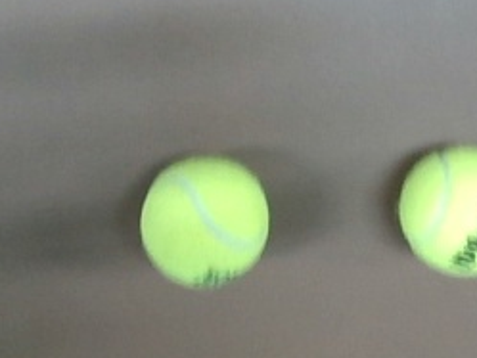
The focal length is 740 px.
Please work out how wide the tennis ball at (205, 205) is. Report lengths in meters.
0.064

